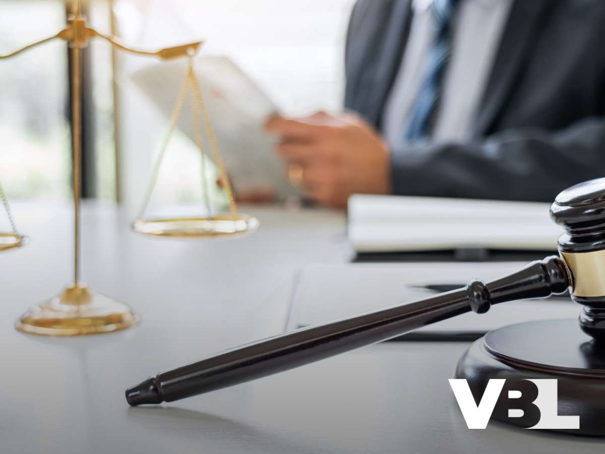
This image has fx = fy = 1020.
Between the gavel handle and the scale pan at x=196, y=226, which object is physically bigger? Reply in plain English.
Physically, out of the gavel handle and the scale pan at x=196, y=226, the larger is the gavel handle.
How far does the paper held in hand lie from the point of view of this shot? Reply in plain English.
The camera sees the paper held in hand at a depth of 123.2 cm.
How far into the scene is the gavel handle, counting from the camera? Reply in plain English.
Relative to the camera, the gavel handle sits at a depth of 52.9 cm.
Determine the distance from the paper held in hand at x=225, y=117 to the scale pan at x=196, y=226. Reply in plain English.
As the crow flies, the paper held in hand at x=225, y=117 to the scale pan at x=196, y=226 is 48.3 cm.
